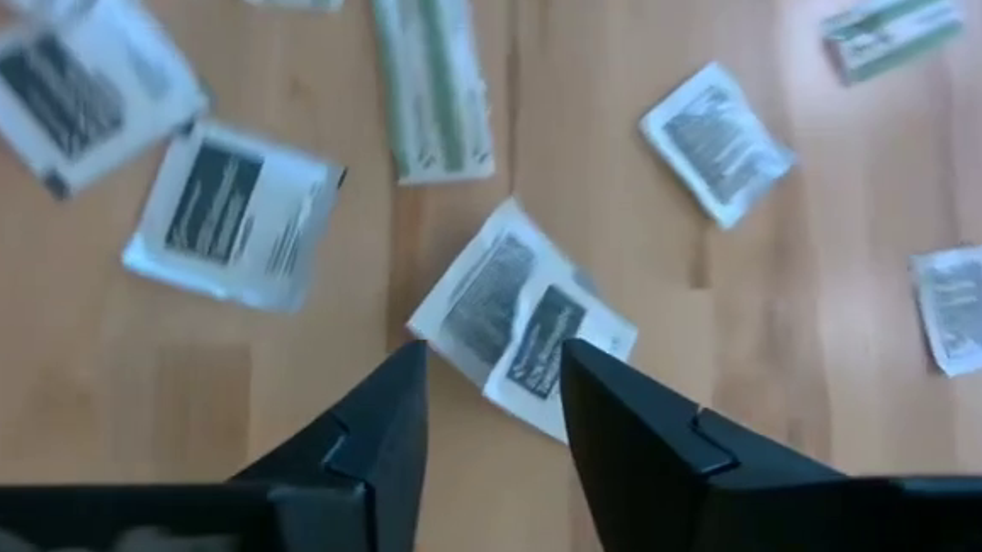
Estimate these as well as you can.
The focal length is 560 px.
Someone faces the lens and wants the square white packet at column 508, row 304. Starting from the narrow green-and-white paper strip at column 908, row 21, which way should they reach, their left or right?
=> right
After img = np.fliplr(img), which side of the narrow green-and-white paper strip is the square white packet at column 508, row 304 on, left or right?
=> right
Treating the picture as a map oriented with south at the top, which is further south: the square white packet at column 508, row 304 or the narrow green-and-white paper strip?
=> the narrow green-and-white paper strip
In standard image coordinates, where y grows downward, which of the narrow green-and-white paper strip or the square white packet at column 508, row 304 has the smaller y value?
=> the narrow green-and-white paper strip
